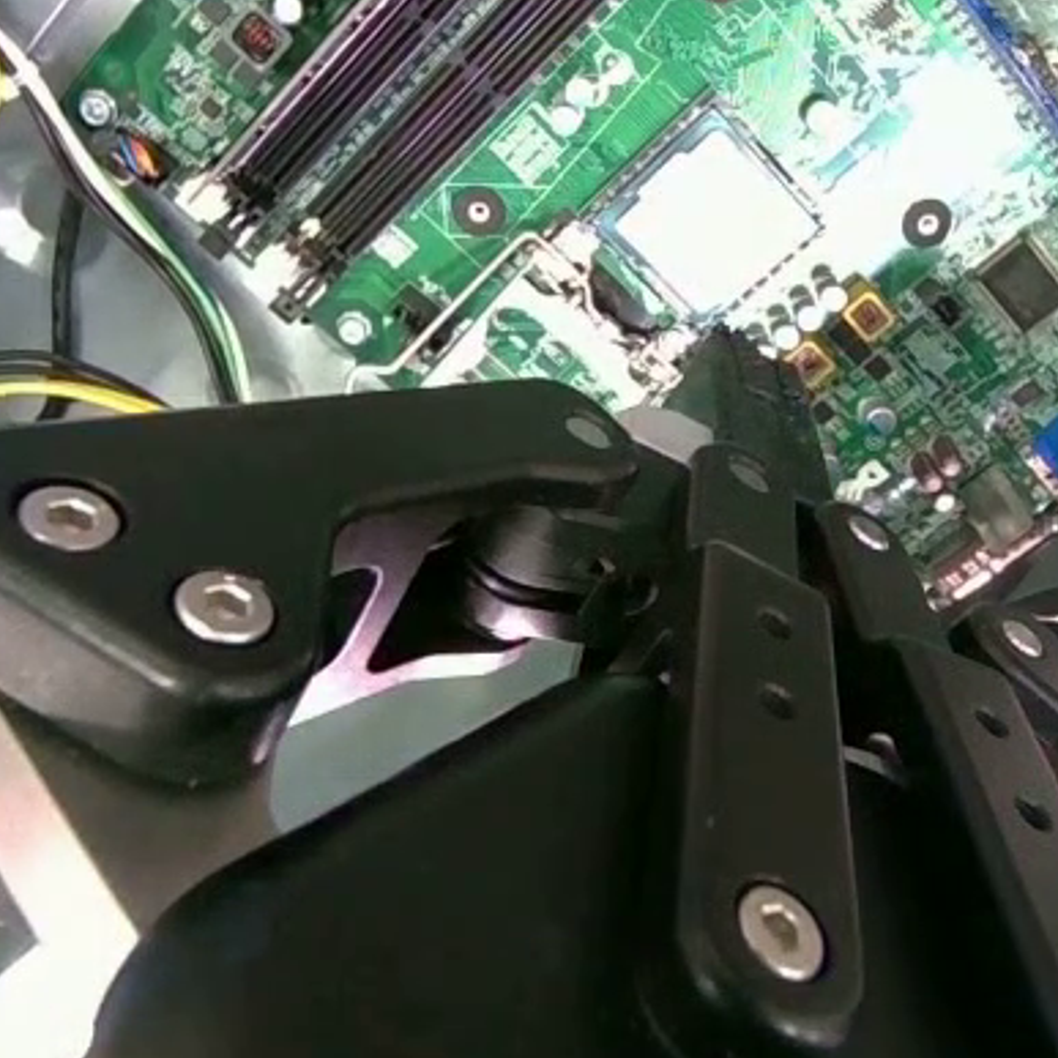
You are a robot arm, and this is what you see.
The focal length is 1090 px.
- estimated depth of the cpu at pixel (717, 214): 9.8 inches
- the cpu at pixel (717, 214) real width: 1.4 inches
